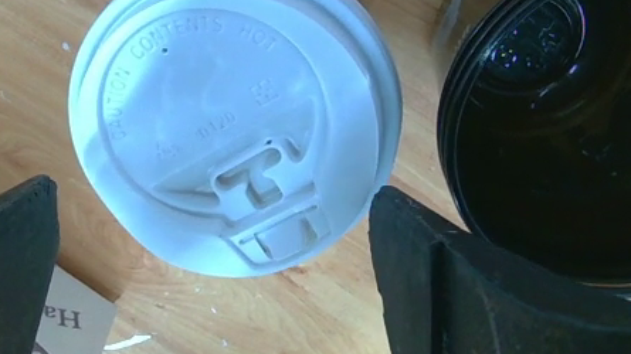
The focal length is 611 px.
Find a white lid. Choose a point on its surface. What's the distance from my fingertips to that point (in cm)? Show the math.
Where the fingertips would meet: pixel (211, 190), depth: about 14.9 cm
White lid: pixel (238, 128), depth: about 15.6 cm
Forward = object depth - fingertip depth = 15.6 - 14.9 = 0.7 cm
Right of the fingertips: about 0.7 cm
Down from the fingertips: about -1.5 cm
Straight-line distance = sqrt(forward^2 + right^2 + down^2) = sqrt(0.7^2 + 0.7^2 + (-1.5)^2) = 1.8 cm
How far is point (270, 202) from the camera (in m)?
0.163
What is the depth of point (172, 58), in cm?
15.1
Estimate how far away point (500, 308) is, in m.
0.073
